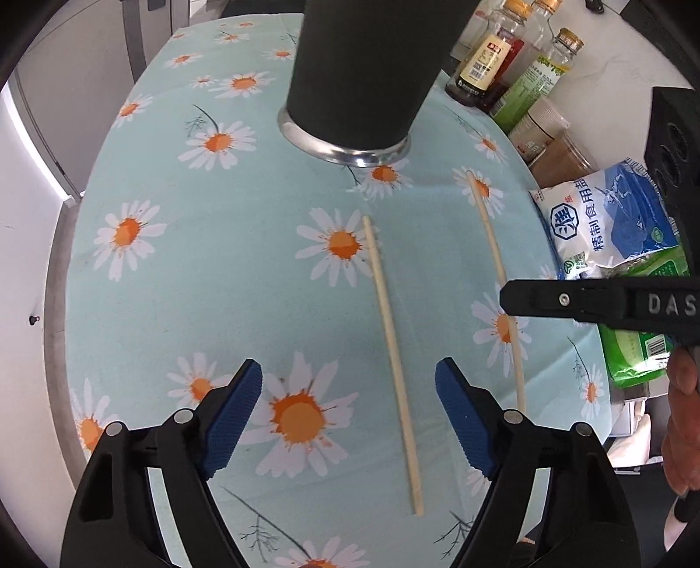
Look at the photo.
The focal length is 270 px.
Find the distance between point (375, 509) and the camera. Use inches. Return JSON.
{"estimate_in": 4.6}

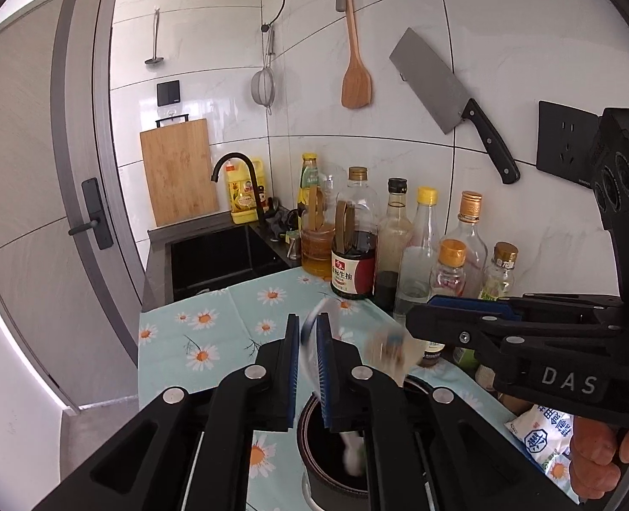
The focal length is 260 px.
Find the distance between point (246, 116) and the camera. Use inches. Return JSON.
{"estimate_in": 35.2}

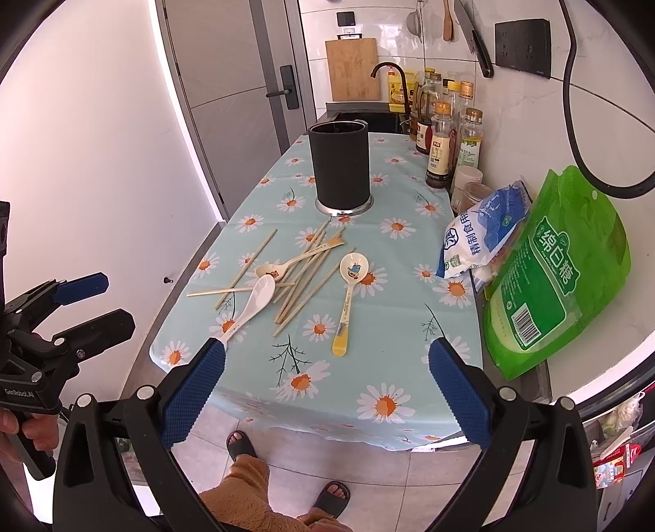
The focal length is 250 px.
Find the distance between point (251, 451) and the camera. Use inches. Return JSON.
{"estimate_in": 34.5}

